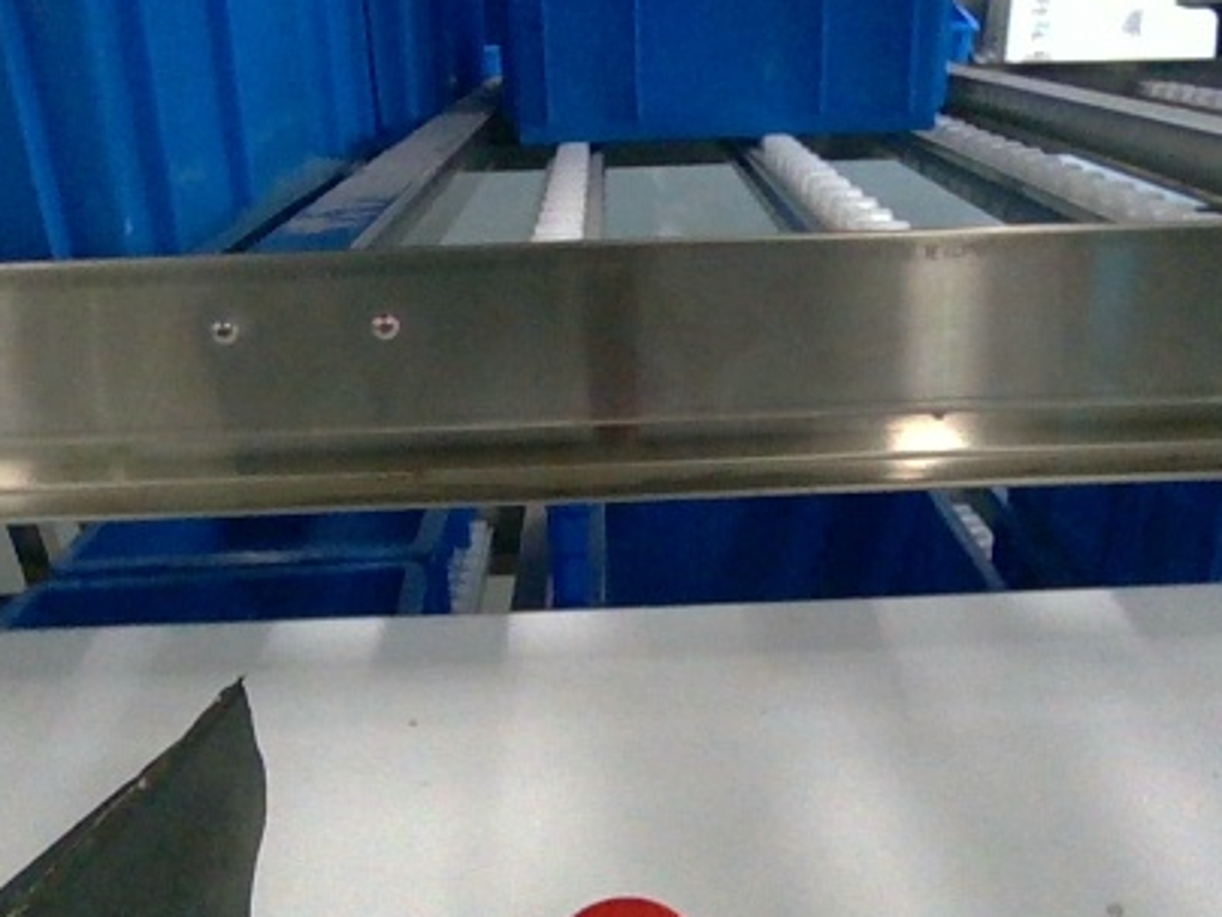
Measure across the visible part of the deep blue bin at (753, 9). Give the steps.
Actual size ≈ 31.1 cm
Opposite edges: (507, 18), (948, 3)
Apparent size = sqrt((948 - 507)^2 + (18 - 3)^2) = 441 px
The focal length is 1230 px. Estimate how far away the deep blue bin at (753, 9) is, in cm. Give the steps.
Depth = focal length * actual size / apparent size = 1230 * 31.1 / 441 = 86.7 cm
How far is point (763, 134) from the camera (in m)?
0.899
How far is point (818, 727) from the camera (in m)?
0.469
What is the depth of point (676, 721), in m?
0.472
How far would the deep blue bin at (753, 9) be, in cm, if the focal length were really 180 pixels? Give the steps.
Depth = focal length * actual size / apparent size = 180 * 31.1 / 441 = 12.7 cm
